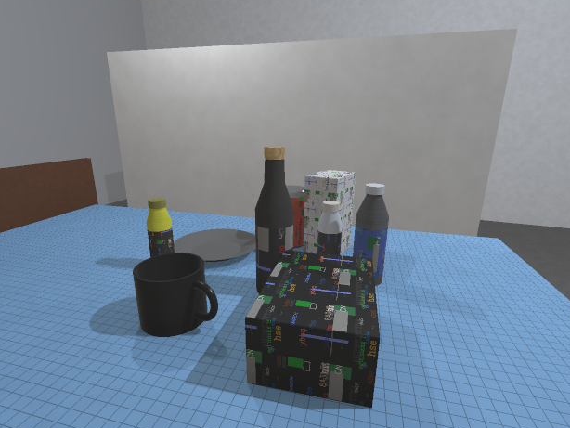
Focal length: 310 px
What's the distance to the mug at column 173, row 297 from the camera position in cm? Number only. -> 38.5
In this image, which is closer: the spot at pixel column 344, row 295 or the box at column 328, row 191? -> spot at pixel column 344, row 295
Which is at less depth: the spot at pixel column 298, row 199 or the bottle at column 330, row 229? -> bottle at column 330, row 229
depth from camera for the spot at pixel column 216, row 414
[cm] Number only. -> 29.3
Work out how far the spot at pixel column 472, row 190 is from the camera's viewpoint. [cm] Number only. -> 90.3
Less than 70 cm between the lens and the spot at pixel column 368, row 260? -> Yes.
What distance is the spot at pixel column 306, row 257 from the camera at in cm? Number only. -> 44.4
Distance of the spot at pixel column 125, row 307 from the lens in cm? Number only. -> 46.0
